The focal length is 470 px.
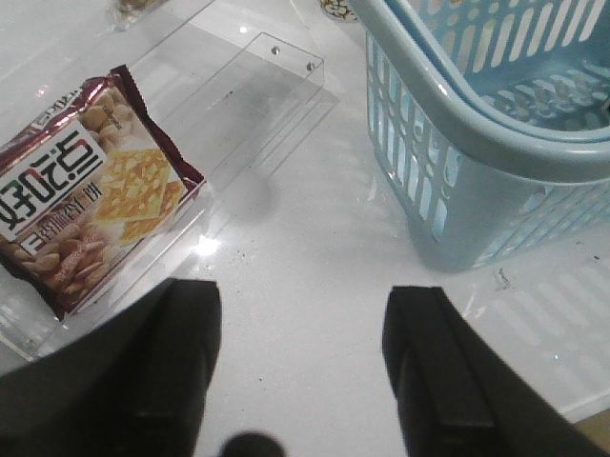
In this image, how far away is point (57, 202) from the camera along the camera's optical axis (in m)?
0.304

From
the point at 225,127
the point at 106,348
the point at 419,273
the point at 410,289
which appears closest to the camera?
the point at 106,348

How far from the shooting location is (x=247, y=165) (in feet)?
1.420

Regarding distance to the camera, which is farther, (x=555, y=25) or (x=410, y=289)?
(x=555, y=25)

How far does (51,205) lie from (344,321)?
0.706 feet

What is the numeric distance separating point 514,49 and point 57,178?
0.396 meters

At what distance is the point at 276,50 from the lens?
1.657 ft

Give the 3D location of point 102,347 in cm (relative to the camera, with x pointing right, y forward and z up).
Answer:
(-3.5, 8.1, -2.4)

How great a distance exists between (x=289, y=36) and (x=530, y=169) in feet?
1.276

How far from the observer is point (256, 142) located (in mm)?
447

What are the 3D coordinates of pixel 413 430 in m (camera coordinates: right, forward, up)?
(0.020, 0.087, -0.041)

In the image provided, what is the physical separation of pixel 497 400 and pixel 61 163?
0.296 m

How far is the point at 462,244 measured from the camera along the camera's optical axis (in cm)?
32.0

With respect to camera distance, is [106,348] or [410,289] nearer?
[106,348]

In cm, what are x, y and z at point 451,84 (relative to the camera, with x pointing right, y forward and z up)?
(6.8, 21.9, 5.8)

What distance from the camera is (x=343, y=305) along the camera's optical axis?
1.167 feet

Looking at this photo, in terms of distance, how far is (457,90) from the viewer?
8.51 inches

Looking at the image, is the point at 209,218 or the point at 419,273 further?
the point at 209,218

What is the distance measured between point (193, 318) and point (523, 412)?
63 millimetres

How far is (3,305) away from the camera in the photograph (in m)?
0.366

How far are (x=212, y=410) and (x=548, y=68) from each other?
1.420 feet

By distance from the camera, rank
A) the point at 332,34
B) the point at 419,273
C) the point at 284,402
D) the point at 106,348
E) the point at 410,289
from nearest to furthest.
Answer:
1. the point at 106,348
2. the point at 410,289
3. the point at 284,402
4. the point at 419,273
5. the point at 332,34

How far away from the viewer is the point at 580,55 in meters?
0.465
